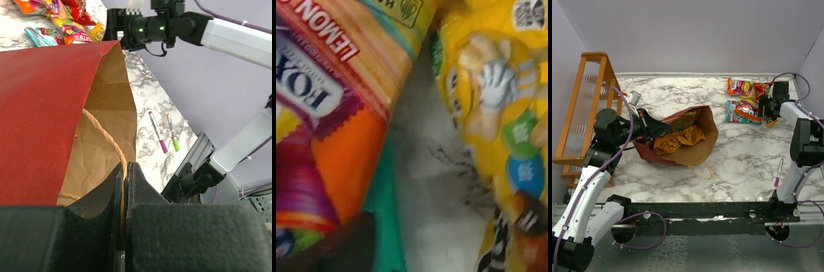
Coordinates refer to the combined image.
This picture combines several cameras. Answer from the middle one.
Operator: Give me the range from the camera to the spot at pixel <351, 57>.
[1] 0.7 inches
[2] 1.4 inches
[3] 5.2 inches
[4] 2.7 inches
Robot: 3
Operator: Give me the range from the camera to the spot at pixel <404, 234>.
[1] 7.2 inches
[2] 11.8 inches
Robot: 1
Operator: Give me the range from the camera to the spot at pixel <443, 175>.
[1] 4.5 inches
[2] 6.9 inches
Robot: 2
